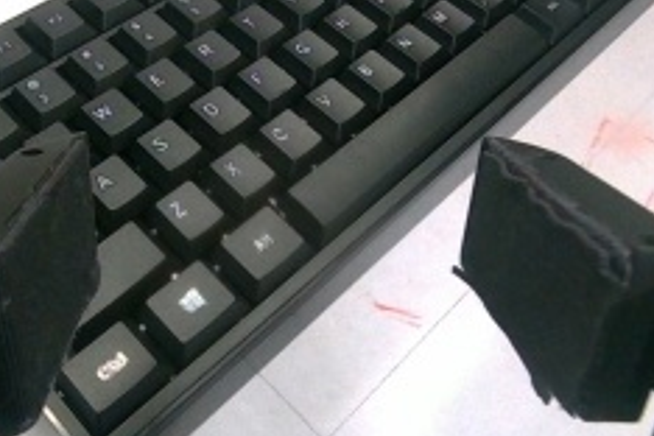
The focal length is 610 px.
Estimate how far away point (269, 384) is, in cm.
15.2
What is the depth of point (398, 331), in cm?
16.1
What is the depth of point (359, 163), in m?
0.17
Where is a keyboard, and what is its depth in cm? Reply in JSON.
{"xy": [283, 62], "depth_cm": 18.7}
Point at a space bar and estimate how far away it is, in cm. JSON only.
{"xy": [364, 169], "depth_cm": 16.7}
